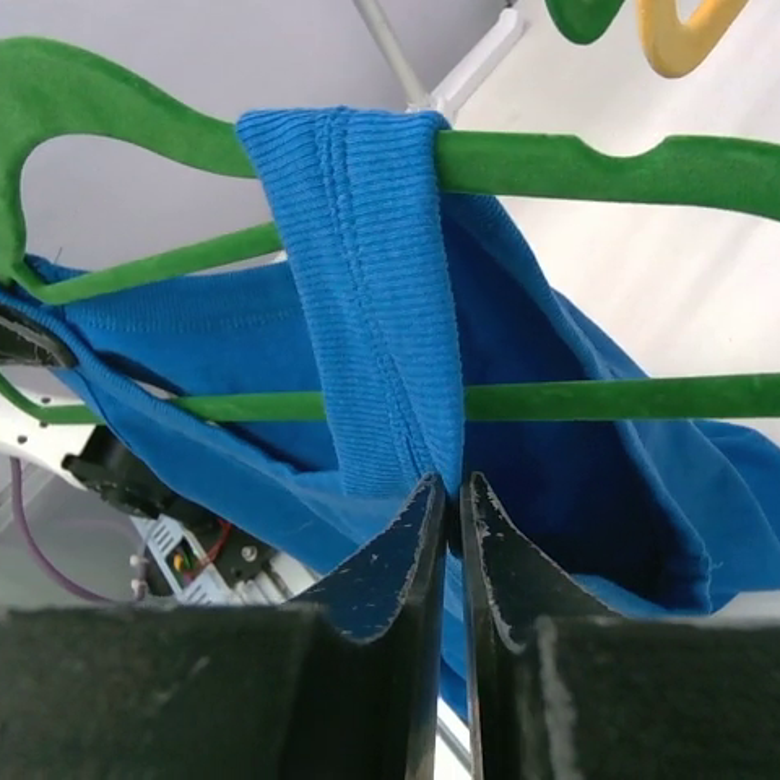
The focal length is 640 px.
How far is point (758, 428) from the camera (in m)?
0.449
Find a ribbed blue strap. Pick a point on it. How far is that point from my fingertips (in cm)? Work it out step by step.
Where the fingertips would meet: pixel (453, 482), depth ≈ 14.9 cm
Ribbed blue strap: pixel (345, 174), depth ≈ 12.9 cm
Forward = object depth - fingertip depth = 12.9 - 14.9 = -2.0 cm
Right of the fingertips ≈ -2.2 cm
Down from the fingertips ≈ -6.5 cm
Straight-line distance = sqrt(forward^2 + right^2 + down^2) = sqrt((-2.0)^2 + (-2.2)^2 + (-6.5)^2) = 7.1 cm
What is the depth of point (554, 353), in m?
0.174
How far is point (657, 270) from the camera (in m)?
0.549
